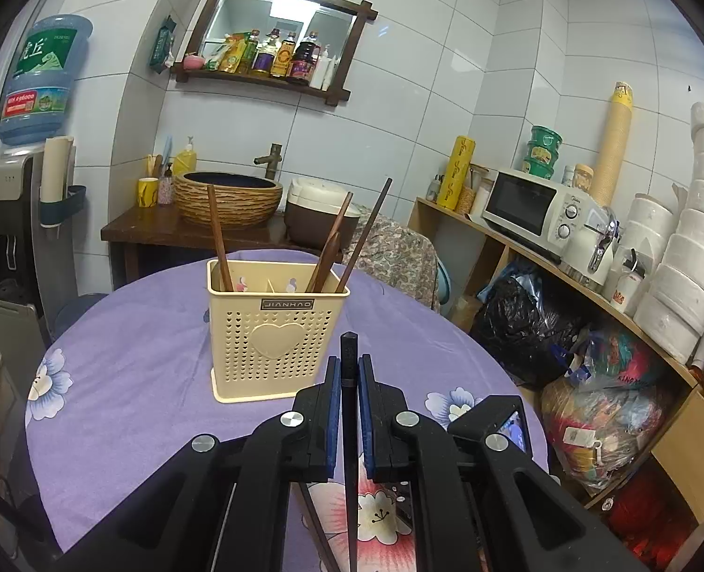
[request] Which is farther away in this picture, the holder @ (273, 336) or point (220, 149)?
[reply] point (220, 149)
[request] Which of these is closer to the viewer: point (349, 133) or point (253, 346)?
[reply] point (253, 346)
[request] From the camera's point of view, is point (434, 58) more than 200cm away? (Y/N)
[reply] N.
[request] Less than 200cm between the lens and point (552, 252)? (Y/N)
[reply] Y.
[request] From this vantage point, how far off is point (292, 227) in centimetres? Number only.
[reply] 84.6
